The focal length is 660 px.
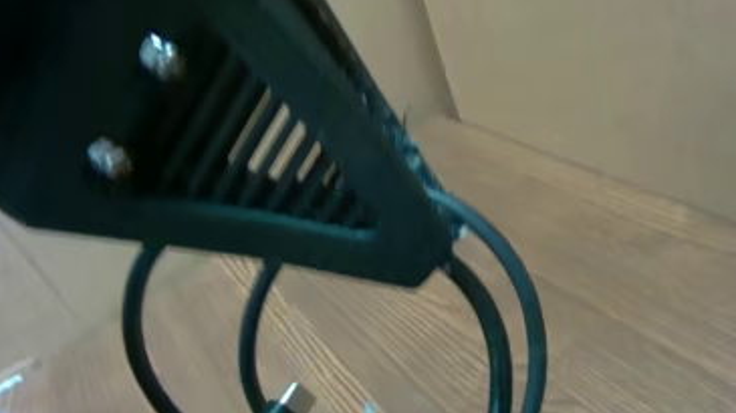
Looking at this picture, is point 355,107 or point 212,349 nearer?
point 355,107

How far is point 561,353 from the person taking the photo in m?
0.572

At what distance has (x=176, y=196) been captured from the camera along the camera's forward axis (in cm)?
12.7

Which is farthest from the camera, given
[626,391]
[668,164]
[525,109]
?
[525,109]

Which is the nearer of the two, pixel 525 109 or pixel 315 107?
pixel 315 107

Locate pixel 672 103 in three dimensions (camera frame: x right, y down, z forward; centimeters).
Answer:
(29.7, -10.1, 61.2)

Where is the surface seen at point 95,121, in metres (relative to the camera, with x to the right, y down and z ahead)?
(-0.046, -0.014, 0.118)

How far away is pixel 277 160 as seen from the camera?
135 millimetres

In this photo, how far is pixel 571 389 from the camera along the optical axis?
53.7 cm

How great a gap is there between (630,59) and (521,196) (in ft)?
0.728

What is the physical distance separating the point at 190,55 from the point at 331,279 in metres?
0.700

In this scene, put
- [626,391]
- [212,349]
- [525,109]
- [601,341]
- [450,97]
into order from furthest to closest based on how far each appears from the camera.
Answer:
[450,97]
[525,109]
[212,349]
[601,341]
[626,391]

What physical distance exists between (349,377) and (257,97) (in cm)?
56.6

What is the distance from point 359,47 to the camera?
0.981m

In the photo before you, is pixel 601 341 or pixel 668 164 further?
pixel 668 164

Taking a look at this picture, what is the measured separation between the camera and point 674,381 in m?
0.502

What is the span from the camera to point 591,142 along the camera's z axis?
2.477 feet

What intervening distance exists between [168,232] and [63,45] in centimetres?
3.7

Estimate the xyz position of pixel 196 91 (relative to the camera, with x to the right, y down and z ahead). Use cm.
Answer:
(-3.0, -2.0, 12.1)

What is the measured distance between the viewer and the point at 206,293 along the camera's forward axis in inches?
35.04

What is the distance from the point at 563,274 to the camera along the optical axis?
65.4cm

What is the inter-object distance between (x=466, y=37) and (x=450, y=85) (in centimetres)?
11.9
